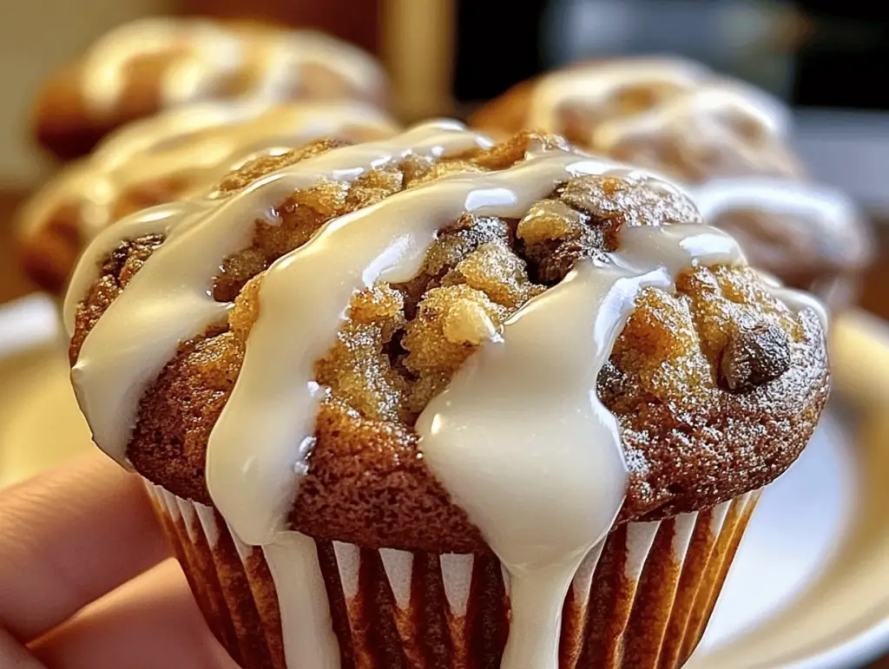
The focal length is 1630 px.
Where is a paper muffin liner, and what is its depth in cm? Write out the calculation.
Position in the image: (460, 596)
Opposite edges: (194, 592), (718, 592)
Apparent span = 718 - 194 = 524 px
True span ~ 5.6 cm
Depth = focal length * true span / apparent span = 1630 * 5.6 / 524 = 17.4 cm
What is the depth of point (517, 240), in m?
0.170
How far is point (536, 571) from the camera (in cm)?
15.9
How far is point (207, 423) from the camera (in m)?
0.162
